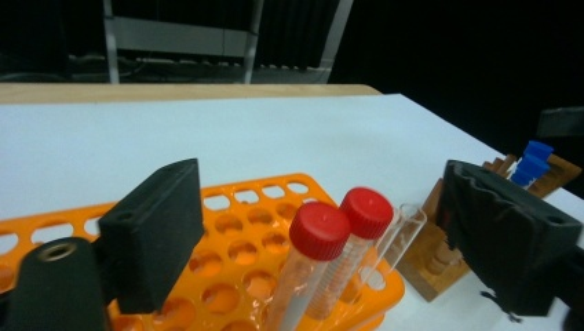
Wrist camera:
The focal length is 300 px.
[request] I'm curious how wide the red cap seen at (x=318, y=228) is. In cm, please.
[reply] 2.0
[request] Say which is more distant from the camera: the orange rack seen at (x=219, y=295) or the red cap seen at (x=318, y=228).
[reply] orange rack
